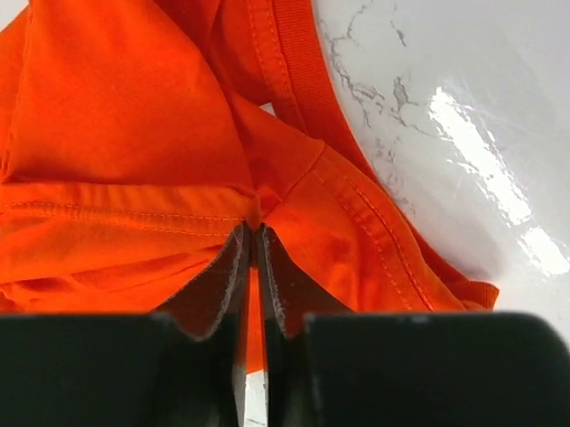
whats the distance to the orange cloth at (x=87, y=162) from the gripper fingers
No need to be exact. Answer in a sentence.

From the fingertips, the distance to the orange cloth at (x=87, y=162) comes to 0.09 metres.

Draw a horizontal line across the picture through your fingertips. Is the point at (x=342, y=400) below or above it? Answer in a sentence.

In the picture, the point at (x=342, y=400) is below the fingertips.

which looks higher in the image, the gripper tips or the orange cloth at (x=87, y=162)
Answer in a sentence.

The orange cloth at (x=87, y=162) is higher in the image.

